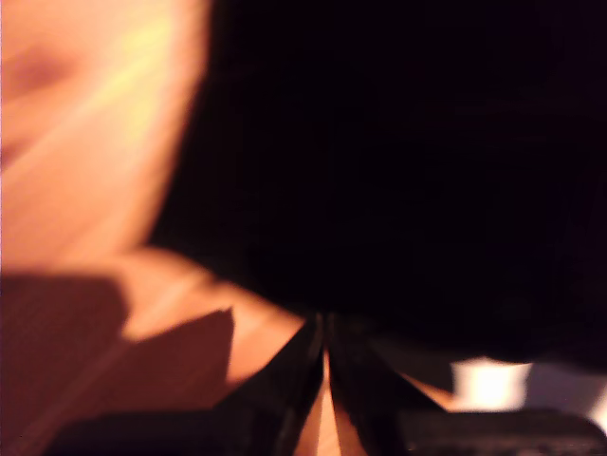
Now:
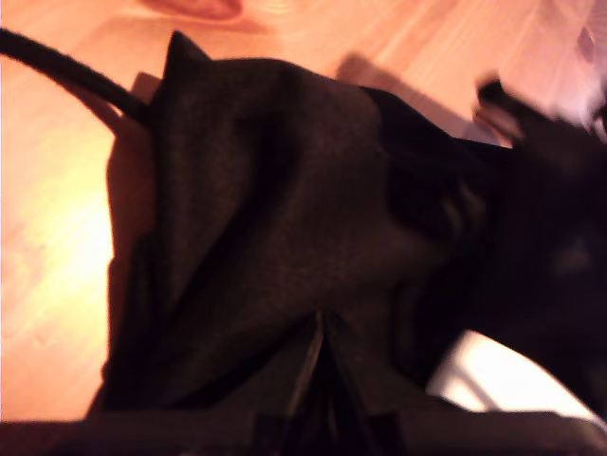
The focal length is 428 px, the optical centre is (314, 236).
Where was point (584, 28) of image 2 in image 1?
out of view
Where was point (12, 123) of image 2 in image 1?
out of view
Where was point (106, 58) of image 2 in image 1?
out of view
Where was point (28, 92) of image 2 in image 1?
out of view
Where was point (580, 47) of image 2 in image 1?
out of view
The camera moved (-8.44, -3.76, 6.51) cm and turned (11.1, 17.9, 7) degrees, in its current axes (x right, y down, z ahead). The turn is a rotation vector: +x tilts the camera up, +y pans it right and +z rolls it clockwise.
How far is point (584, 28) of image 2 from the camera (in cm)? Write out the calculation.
Match in image 1: out of view, so can't triangulate
Depth ≈ 36.2 cm
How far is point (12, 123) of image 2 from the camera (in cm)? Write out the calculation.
Match in image 1: out of view, so can't triangulate
Depth ≈ 12.2 cm
